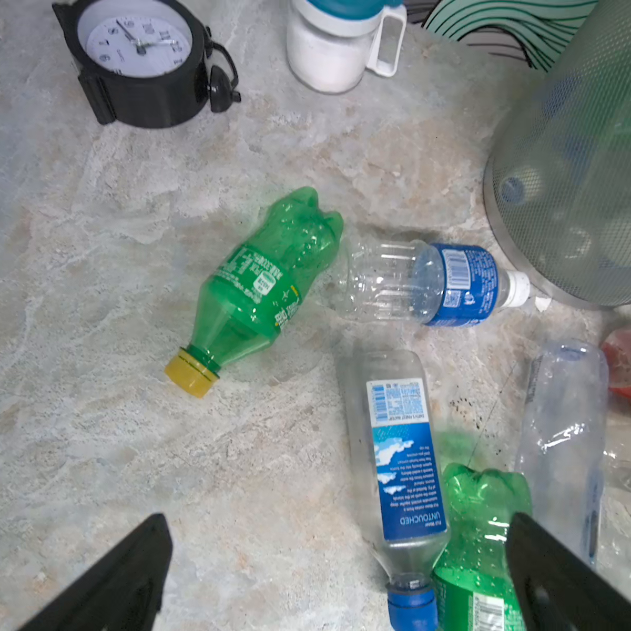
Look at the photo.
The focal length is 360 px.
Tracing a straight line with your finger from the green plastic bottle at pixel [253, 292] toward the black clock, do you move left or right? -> left
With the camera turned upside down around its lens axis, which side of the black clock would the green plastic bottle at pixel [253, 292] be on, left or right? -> left
